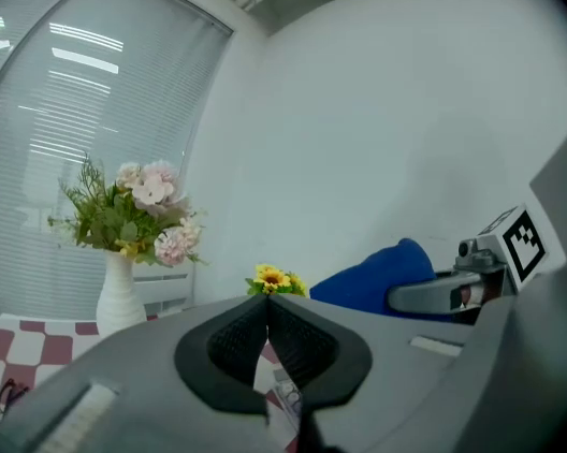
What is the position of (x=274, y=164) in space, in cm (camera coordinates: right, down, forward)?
(-3.6, -26.5, 66.3)

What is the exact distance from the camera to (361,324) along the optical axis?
2.73 inches

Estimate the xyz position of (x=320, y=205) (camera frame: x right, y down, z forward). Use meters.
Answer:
(0.123, -0.068, 0.530)

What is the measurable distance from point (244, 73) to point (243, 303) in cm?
123.9

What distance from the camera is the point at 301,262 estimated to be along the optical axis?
556 mm

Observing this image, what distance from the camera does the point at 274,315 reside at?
0.10 meters

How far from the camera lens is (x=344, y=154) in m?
0.49

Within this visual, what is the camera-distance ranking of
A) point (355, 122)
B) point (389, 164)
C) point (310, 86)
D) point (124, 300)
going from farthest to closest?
point (310, 86), point (355, 122), point (389, 164), point (124, 300)

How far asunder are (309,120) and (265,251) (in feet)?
1.84

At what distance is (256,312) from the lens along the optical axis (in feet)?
0.29

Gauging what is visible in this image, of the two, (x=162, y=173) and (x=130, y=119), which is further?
(x=130, y=119)

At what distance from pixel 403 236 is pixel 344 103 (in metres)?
0.49

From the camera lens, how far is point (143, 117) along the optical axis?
45.6 centimetres

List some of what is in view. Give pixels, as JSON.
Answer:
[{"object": "calculator", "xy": [289, 394]}]

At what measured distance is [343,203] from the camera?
48.4 centimetres

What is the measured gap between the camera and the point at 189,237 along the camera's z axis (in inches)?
8.15

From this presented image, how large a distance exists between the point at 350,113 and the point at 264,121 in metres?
0.44

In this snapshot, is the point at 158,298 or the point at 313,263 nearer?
the point at 313,263
